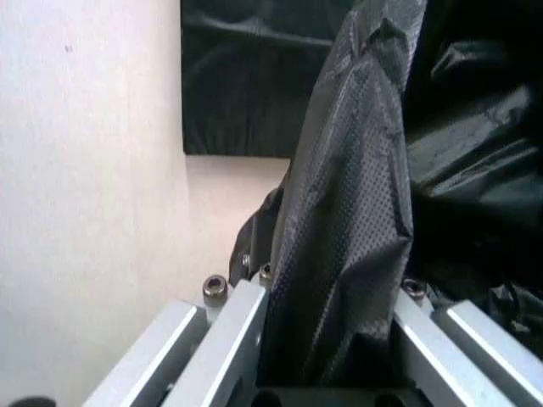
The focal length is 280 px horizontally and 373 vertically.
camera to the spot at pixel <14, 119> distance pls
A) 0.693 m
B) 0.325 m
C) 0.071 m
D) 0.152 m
B
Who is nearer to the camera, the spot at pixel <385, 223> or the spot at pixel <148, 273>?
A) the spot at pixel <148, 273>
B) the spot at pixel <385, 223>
B
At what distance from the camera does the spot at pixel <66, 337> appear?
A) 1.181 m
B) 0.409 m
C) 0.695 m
B
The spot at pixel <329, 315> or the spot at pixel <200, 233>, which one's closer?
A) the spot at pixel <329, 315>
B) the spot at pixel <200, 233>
A
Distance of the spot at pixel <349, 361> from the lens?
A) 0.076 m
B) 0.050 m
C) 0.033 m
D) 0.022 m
A
